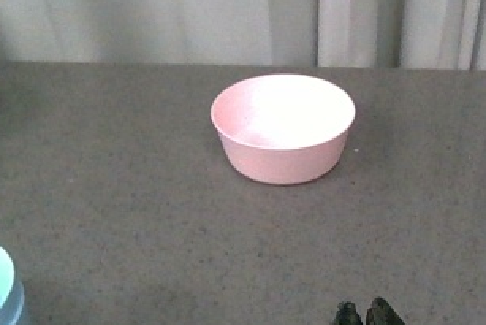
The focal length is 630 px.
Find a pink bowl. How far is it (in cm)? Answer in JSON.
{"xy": [284, 124], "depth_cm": 58.4}
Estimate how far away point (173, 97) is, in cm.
64.8
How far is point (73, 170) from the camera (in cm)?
53.9
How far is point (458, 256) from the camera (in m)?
0.46
